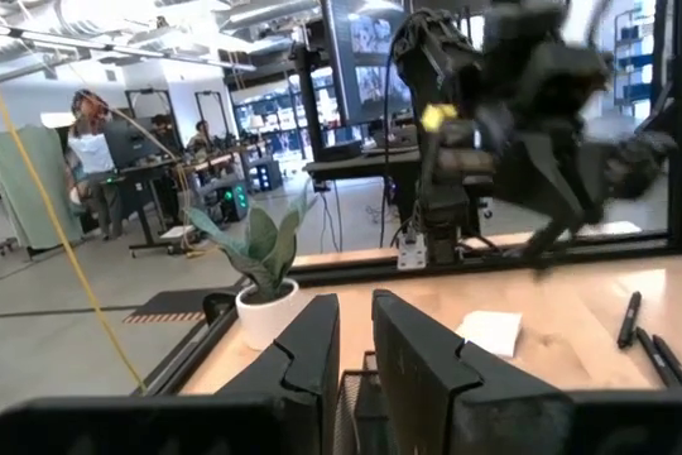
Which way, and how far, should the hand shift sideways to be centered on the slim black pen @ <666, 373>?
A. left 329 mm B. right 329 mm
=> B
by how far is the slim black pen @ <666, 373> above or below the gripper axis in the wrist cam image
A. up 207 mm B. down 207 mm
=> B
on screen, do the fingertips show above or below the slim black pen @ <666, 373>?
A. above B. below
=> A
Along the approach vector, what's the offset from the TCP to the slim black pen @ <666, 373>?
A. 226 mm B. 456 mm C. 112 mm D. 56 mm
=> A
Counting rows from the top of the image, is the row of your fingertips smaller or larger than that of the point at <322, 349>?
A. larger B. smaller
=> B
